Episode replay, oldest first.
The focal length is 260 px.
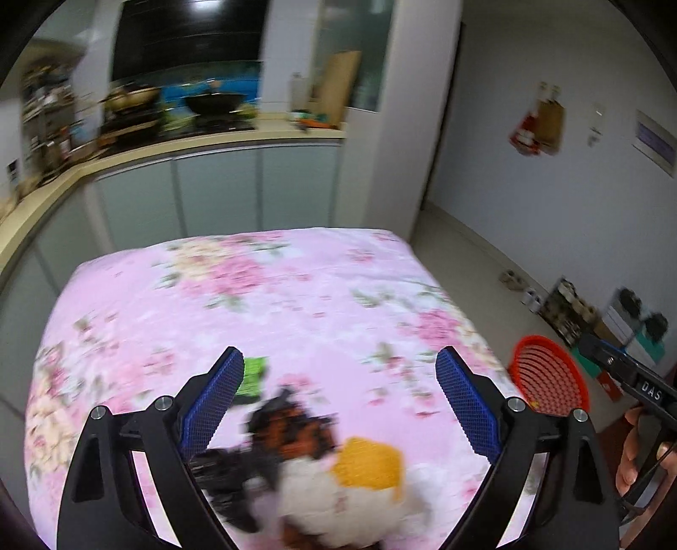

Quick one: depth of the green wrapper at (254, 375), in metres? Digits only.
0.24

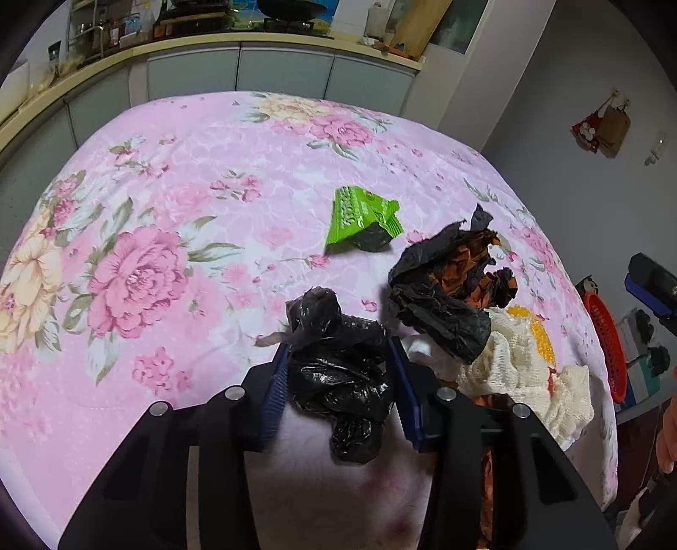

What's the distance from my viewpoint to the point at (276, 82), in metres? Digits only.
0.77

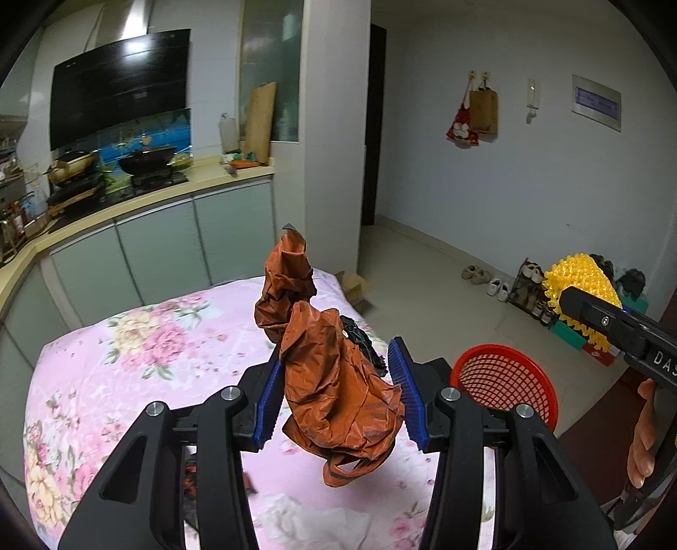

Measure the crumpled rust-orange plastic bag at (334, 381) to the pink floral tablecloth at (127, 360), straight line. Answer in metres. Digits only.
0.39

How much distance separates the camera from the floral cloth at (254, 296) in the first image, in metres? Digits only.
0.34

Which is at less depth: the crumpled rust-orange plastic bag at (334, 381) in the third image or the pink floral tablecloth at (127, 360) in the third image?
crumpled rust-orange plastic bag

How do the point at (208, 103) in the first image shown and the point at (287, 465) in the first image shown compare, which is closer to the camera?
point at (287, 465) in the first image shown

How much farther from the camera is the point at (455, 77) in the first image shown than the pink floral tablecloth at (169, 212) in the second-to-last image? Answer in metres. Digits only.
1.47

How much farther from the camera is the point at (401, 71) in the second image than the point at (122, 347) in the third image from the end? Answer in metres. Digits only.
0.60

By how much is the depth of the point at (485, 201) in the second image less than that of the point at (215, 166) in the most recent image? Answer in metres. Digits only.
0.94

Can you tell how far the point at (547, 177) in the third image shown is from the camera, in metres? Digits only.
1.22

